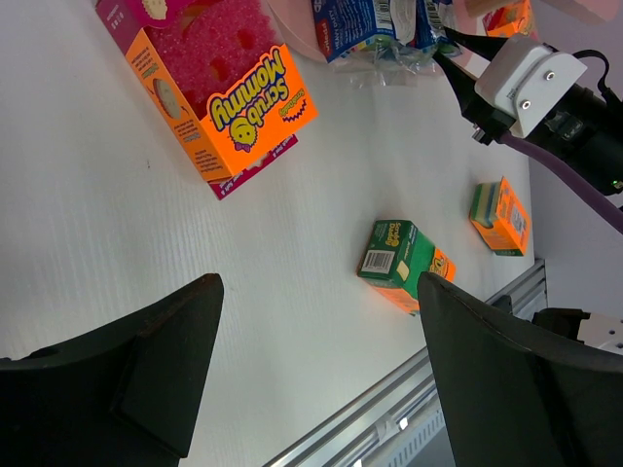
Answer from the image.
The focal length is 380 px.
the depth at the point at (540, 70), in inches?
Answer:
9.0 inches from the camera.
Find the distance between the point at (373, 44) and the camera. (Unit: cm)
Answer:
Looks like 29.9 centimeters.
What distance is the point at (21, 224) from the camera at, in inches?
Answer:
Somewhere near 8.7 inches.
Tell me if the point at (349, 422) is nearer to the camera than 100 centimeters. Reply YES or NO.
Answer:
YES
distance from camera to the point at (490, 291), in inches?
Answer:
Roughly 25.5 inches.
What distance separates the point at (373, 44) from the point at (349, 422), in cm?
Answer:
It's about 37.5 centimeters.
